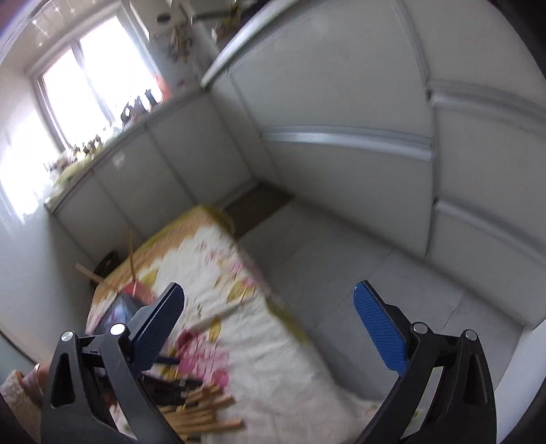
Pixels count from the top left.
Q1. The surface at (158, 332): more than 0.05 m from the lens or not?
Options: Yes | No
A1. Yes

